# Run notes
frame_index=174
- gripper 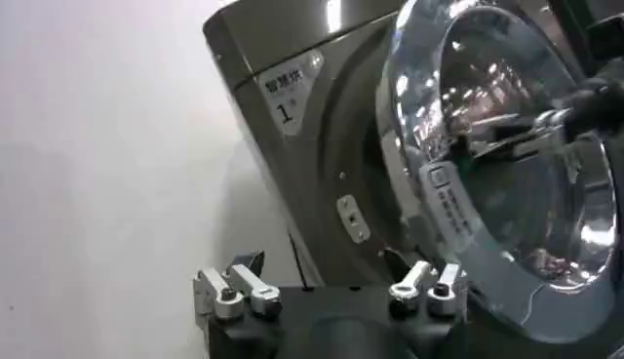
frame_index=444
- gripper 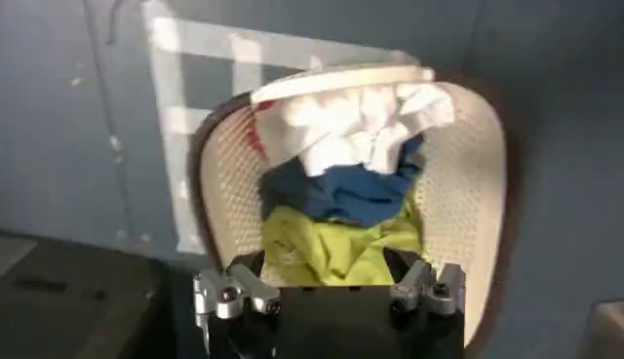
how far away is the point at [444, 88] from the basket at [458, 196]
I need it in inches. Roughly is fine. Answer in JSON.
{"result_in": 5}
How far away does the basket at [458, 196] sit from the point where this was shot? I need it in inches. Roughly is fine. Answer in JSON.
{"result_in": 14}
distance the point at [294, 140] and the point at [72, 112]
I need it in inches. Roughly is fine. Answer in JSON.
{"result_in": 10}
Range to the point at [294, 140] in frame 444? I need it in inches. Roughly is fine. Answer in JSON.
{"result_in": 13}
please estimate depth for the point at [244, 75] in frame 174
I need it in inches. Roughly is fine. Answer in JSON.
{"result_in": 22}
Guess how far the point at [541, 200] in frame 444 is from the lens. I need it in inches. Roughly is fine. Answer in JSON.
{"result_in": 14}
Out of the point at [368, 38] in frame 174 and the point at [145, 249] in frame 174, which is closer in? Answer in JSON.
{"result": "point at [368, 38] in frame 174"}
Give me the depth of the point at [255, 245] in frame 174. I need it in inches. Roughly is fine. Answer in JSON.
{"result_in": 47}
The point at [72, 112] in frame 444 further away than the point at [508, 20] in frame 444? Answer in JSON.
{"result": true}
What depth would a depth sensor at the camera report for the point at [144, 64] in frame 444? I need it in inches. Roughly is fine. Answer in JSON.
{"result_in": 13}
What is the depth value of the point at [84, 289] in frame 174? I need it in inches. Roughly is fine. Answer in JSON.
{"result_in": 45}
